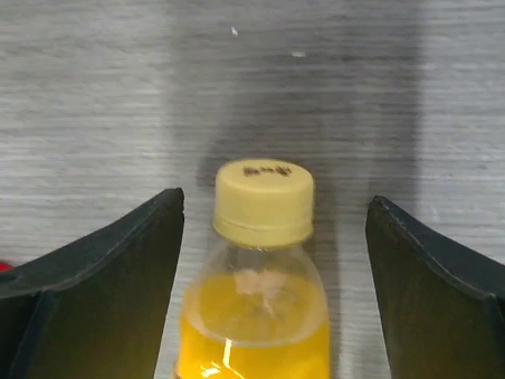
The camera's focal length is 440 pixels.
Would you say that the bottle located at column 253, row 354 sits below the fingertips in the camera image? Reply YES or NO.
YES
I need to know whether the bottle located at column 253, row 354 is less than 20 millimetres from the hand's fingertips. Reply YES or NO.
NO
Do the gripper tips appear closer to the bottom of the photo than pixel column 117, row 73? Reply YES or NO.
YES
